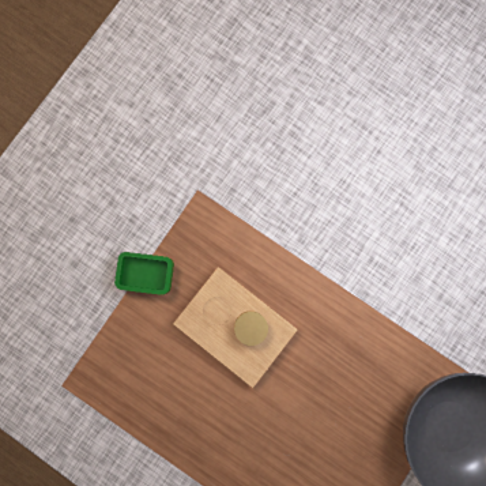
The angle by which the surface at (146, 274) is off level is 0 degrees.
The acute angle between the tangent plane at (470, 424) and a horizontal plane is 2 degrees.
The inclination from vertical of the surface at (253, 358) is 90 degrees.
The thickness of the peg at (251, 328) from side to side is 2 inches.
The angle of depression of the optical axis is 84 degrees.
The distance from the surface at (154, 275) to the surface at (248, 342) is 7 inches.
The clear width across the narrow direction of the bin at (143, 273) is 2 inches.
